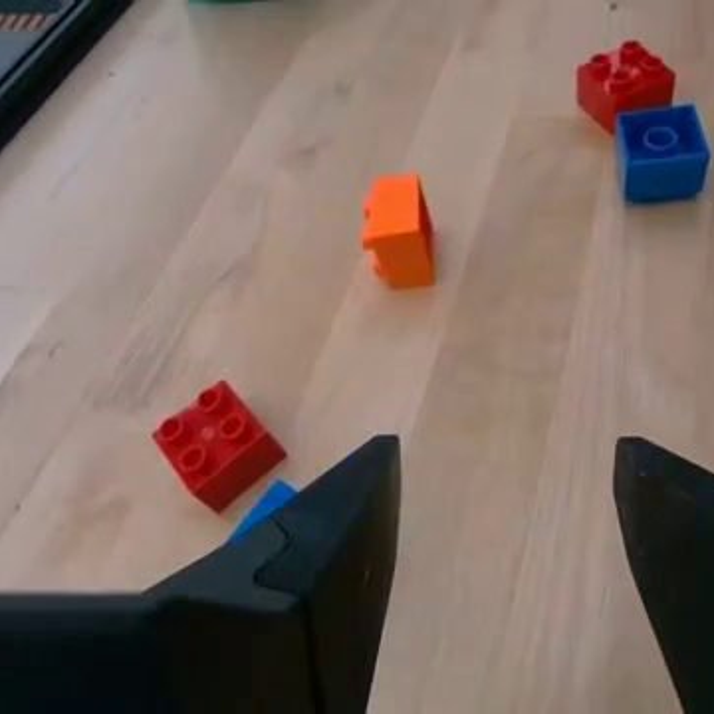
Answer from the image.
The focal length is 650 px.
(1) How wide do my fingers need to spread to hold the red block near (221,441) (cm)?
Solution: The red block near (221,441): about 3.1cm.
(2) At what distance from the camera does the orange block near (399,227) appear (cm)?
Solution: 24.2cm.
